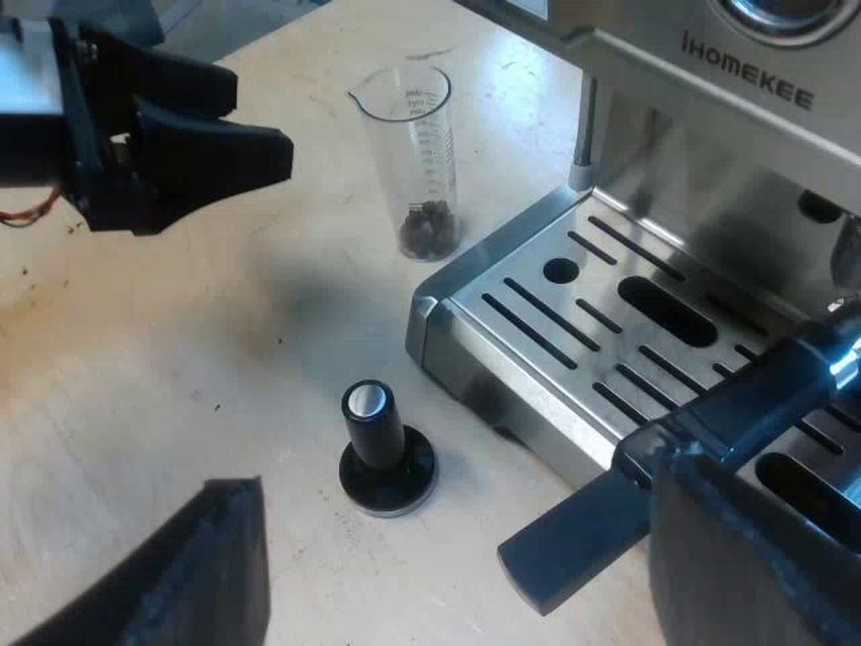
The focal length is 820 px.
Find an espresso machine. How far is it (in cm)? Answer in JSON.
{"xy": [646, 67], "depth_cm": 23.2}
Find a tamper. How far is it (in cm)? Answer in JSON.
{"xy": [386, 451], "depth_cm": 39.9}
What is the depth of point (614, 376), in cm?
39.1
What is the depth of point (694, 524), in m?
0.102
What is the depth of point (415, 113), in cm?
48.6
